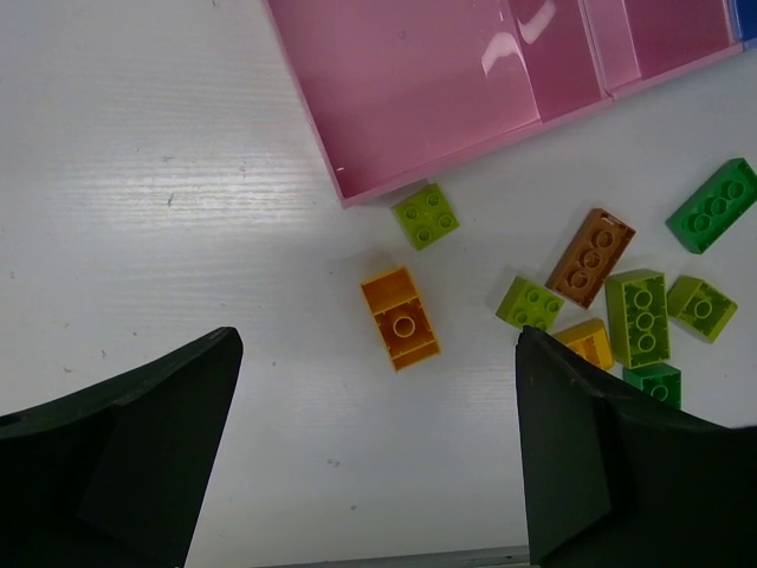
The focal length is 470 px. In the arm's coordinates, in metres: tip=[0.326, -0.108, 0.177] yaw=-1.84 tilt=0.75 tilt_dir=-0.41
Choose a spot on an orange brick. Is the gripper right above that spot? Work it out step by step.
Orange brick: at (402, 316)
Going straight down, the gripper lands at: (338, 277)
Error right in the picture ≈ 0.036 m
Error up in the picture ≈ -0.019 m
Picture right, in the arm's axes = (cos(yaw), sin(yaw)) = (cos(-1.84), sin(-1.84)) = (-0.266, -0.964)
Picture up, in the arm's axes = (-sin(yaw), cos(yaw)) = (0.964, -0.266)
Move = error right × picture right + error up × picture up = 0.036 × (-0.266, -0.964) + (-0.019) × (0.964, -0.266) = (-0.028, -0.030) m
Target = tip + move = (0.326, -0.108) + (-0.028, -0.030) = (0.298, -0.138) m
Distance to move = √((-0.028)² + (-0.030)²) = 0.041 m
Lined up (within 0.02 m)? 0.041 ≥ 0.02, so no
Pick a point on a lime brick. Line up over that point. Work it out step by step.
Lime brick: at (426, 215)
Going straight down, the gripper lands at: (338, 277)
Error right in the picture ≈ 0.054 m
Error up in the picture ≈ 0.041 m
Picture right, in the arm's axes = (cos(yaw), sin(yaw)) = (cos(-1.84), sin(-1.84)) = (-0.266, -0.964)
Picture up, in the arm's axes = (-sin(yaw), cos(yaw)) = (0.964, -0.266)
Move = error right × picture right + error up × picture up = 0.054 × (-0.266, -0.964) + 0.041 × (0.964, -0.266) = (0.025, -0.063) m
Target = tip + move = (0.326, -0.108) + (0.025, -0.063) = (0.351, -0.171) m
Distance to move = √(0.025² + (-0.063)²) = 0.068 m
Lined up before moving (within 0.02 m)? 0.068 ≥ 0.02, so no
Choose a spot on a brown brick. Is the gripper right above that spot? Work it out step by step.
Brown brick: at (590, 251)
Going straight down, the gripper lands at: (338, 277)
Error right in the picture ≈ 0.171 m
Error up in the picture ≈ 0.018 m
Picture right, in the arm's axes = (cos(yaw), sin(yaw)) = (cos(-1.84), sin(-1.84)) = (-0.266, -0.964)
Picture up, in the arm's axes = (-sin(yaw), cos(yaw)) = (0.964, -0.266)
Move = error right × picture right + error up × picture up = 0.171 × (-0.266, -0.964) + 0.018 × (0.964, -0.266) = (-0.028, -0.170) m
Target = tip + move = (0.326, -0.108) + (-0.028, -0.170) = (0.298, -0.278) m
Distance to move = √((-0.028)² + (-0.170)²) = 0.172 m
Lined up (within 0.02 m)? 0.172 ≥ 0.02, so no
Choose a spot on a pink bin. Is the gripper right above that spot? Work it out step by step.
Pink bin: at (413, 83)
Going straight down, the gripper lands at: (338, 277)
Error right in the picture ≈ 0.047 m
Error up in the picture ≈ 0.124 m
Picture right, in the arm's axes = (cos(yaw), sin(yaw)) = (cos(-1.84), sin(-1.84)) = (-0.266, -0.964)
Picture up, in the arm's axes = (-sin(yaw), cos(yaw)) = (0.964, -0.266)
Move = error right × picture right + error up × picture up = 0.047 × (-0.266, -0.964) + 0.124 × (0.964, -0.266) = (0.107, -0.078) m
Target = tip + move = (0.326, -0.108) + (0.107, -0.078) = (0.433, -0.186) m
Distance to move = √(0.107² + (-0.078)²) = 0.132 m
Lined up (within 0.02 m)? 0.132 ≥ 0.02, so no
